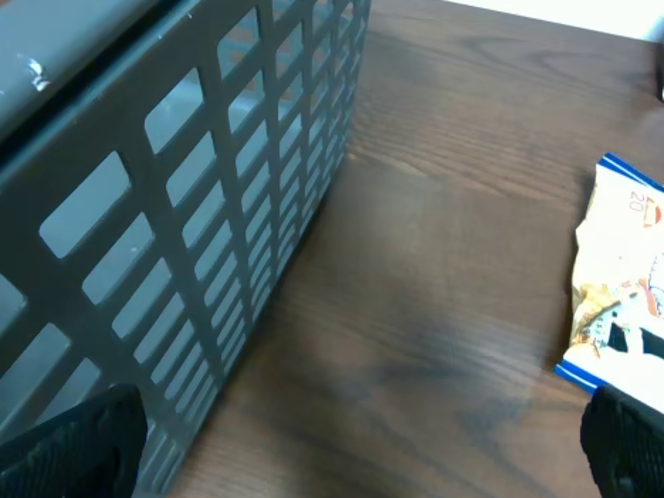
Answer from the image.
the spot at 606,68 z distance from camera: 21.0 inches
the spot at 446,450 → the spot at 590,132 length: 14.4 inches
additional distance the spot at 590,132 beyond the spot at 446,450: 6.8 inches
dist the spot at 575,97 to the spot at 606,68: 3.2 inches
